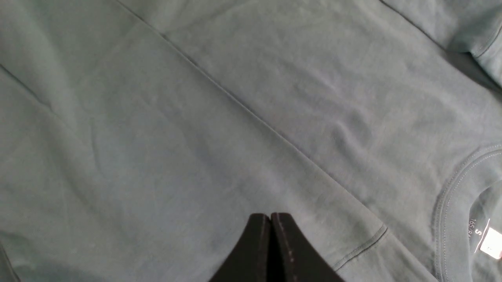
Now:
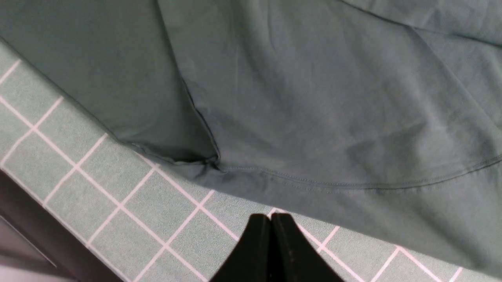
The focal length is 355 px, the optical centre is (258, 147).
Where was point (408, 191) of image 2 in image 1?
out of view
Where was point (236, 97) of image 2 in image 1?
[69, 239]
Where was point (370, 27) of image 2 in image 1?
[212, 126]
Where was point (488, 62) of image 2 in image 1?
[341, 138]
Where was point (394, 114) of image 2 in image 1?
hidden
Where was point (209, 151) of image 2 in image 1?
out of view
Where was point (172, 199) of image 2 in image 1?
out of view
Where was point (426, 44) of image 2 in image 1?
[275, 132]
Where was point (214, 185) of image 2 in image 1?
out of view
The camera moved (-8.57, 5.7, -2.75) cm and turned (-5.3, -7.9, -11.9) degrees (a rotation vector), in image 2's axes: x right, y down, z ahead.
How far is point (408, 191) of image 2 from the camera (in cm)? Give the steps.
Same point in image 1: out of view, so can't triangulate
Estimated depth: about 29.4 cm
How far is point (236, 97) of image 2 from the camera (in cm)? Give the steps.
Same point in image 1: (69, 239)
Lens distortion: small
With the camera's turn undone = (69, 239) rotated by (5.3, 7.9, 11.9) degrees = (120, 168)
Parallax in x = 120 - 236 = -116 px
Pixels from centre = 120 - 258 = -138 px
Depth = (focal length * move right - pixels from centre * move ahead) / parallax = (355 * (-8.57) - (-138) * (-2.75)) / (-116) = (-3042.35 - 379.5) / (-116) = -3421.85 / (-116) = 29.5 cm
